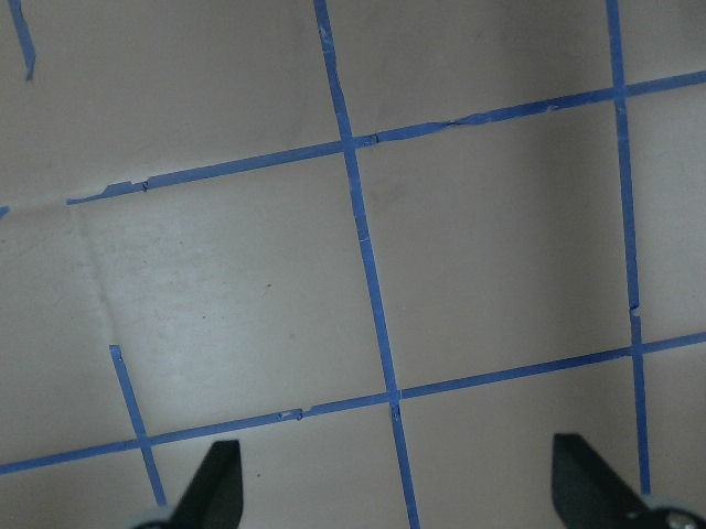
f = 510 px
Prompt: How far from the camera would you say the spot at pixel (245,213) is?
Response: Approximately 45.3 centimeters.

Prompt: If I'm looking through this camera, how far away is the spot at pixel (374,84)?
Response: Approximately 43.3 centimeters.

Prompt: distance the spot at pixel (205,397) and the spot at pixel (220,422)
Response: Approximately 2.9 centimeters.

